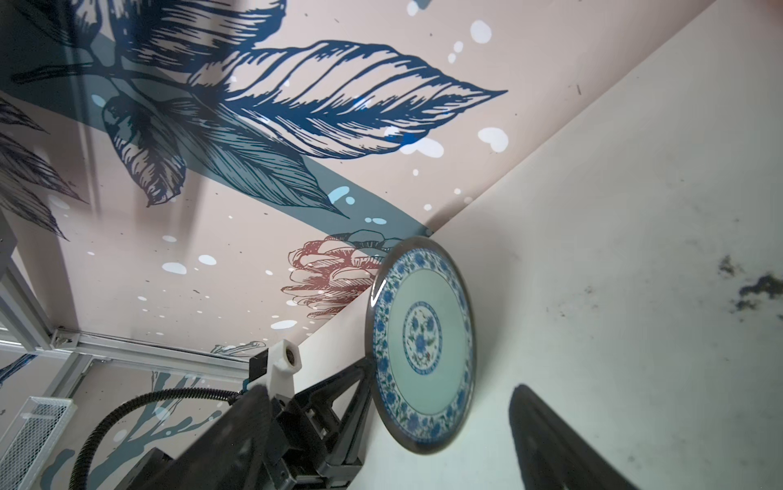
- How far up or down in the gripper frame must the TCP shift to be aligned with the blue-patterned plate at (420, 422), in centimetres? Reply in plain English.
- In gripper coordinates, the vertical correction needed to align with the blue-patterned plate at (420, 422) is 11.0 cm down.
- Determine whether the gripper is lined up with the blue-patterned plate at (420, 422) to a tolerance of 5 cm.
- no
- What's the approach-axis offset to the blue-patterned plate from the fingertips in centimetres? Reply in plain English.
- The along-axis distance from the fingertips to the blue-patterned plate works out to 6.0 cm.
